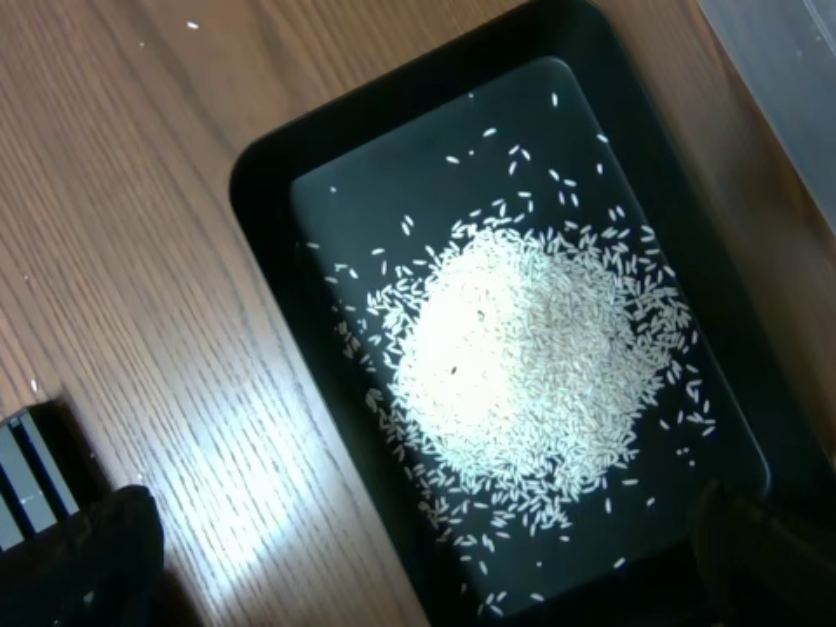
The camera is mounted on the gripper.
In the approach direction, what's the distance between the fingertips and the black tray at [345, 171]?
Still 219 millimeters.
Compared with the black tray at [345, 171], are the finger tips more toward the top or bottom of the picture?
The finger tips are closer to the bottom edge than the black tray at [345, 171].
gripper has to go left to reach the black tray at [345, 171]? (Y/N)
Y
